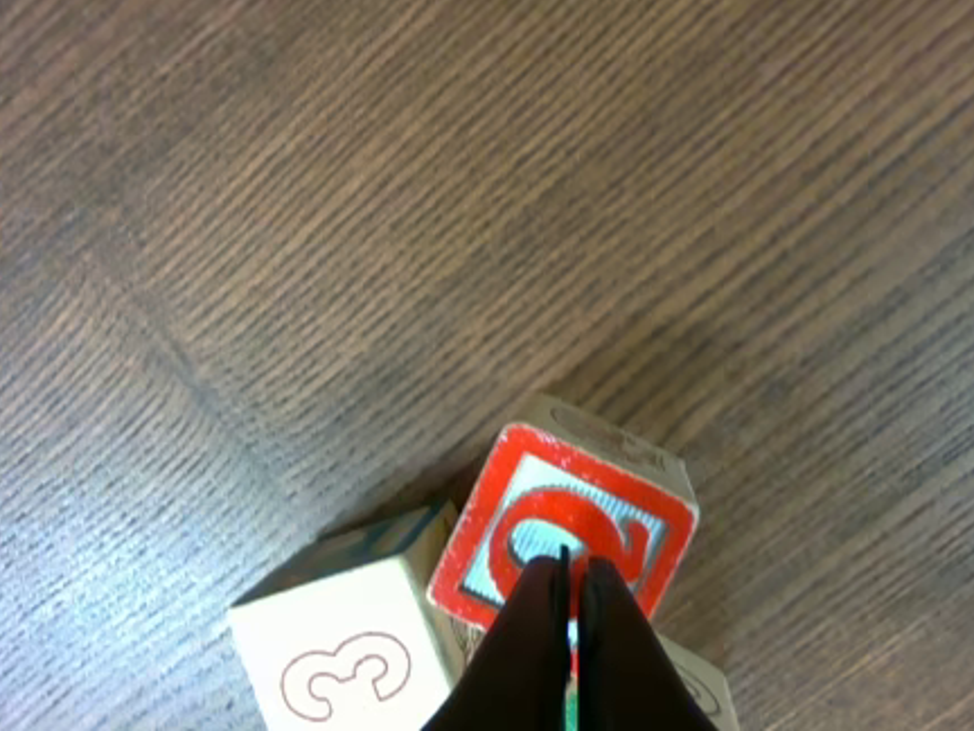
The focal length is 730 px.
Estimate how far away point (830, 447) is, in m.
0.13
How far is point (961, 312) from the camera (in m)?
0.13
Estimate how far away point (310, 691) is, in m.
0.10
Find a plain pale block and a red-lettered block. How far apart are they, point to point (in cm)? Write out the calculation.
Plain pale block: at (350, 653), depth ≈ 10.4 cm
Red-lettered block: at (582, 490), depth ≈ 9.6 cm
Offset across the image ≈ 4.2 cm
Depth offset = 10.4 - 9.6 = 0.8 cm
Total distance = √(offset across the image² + depth offset²) = √(4.2² + 0.8²) = 4.3 cm
